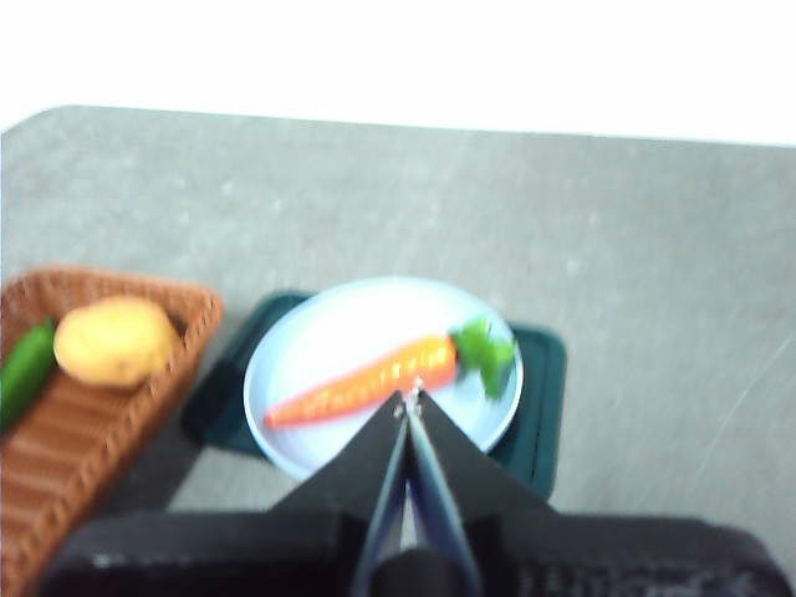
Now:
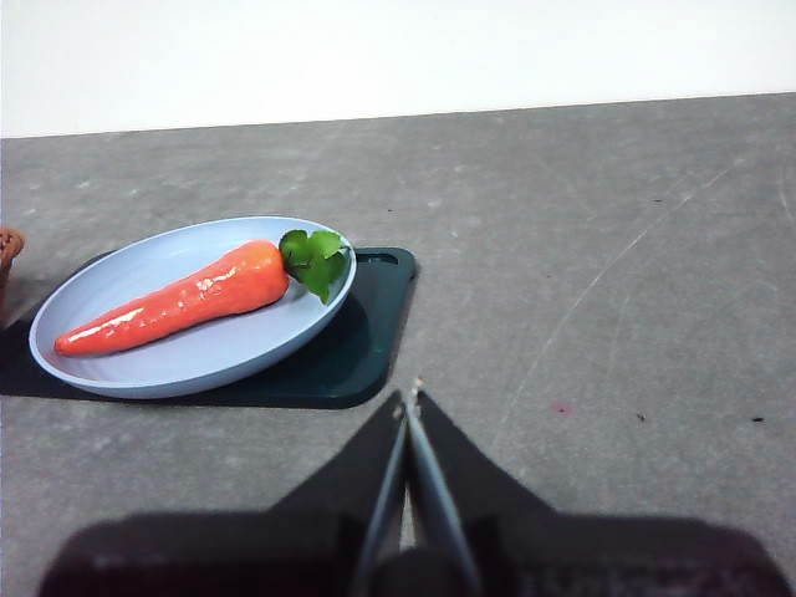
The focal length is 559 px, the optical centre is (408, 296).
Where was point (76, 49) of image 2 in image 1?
[211, 33]
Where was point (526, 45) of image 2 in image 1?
[673, 75]
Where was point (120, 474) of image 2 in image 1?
hidden
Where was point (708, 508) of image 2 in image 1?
out of view
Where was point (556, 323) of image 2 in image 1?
[707, 446]
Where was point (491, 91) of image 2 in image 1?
[626, 115]
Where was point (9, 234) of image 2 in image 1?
[210, 294]
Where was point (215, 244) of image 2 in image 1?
[378, 304]
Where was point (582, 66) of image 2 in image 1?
[728, 102]
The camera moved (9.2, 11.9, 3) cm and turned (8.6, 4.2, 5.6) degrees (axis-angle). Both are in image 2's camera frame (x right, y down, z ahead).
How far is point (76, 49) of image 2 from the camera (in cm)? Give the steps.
Match in image 1: (211, 33)
Lens distortion: small
Without the rotation = (211, 33) rotated by (-8.6, -4.2, -5.6) degrees = (155, 145)
Shift in y = 145 − 49 = 96 px
Pixels from centre = 145 − 296 = -151 px
Depth = (focal length × move down − pixels from centre × move ahead) ÷ shift = (559 × 11.9 − (-151) × 3) ÷ 96 = (6652.1 − (-453)) ÷ 96 = 7105.1 ÷ 96 = 74.0 cm
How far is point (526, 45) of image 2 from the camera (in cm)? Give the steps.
Match in image 1: (673, 75)
Lens distortion: small
Without the rotation = (673, 75) rotated by (-8.6, -4.2, -5.6) degrees = (596, 151)
Shift in y = 151 − 45 = 106 px
Pixels from centre = 151 − 296 = -145 px
Depth = (focal length × move down − pixels from centre × move ahead) ÷ shift = (559 × 11.9 − (-145) × 3) ÷ 106 = (6652.1 − (-435)) ÷ 106 = 7087.1 ÷ 106 = 66.9 cm
